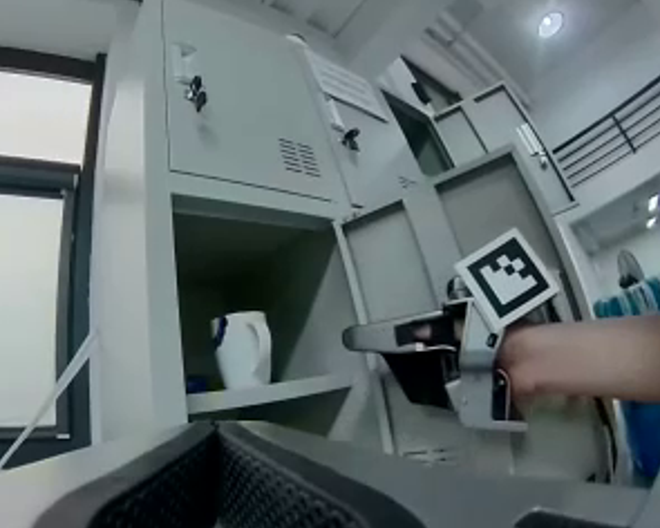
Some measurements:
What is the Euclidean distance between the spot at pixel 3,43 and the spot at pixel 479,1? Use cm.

About 517.5 cm, straight-line.

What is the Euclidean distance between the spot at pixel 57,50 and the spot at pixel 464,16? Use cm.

About 492.4 cm, straight-line.

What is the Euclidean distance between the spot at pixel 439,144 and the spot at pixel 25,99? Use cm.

About 149.6 cm, straight-line.

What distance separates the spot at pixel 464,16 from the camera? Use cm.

About 408.6 cm.

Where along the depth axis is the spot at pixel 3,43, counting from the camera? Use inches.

Looks like 31.3 in.

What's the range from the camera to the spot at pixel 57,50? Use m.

About 0.962 m.

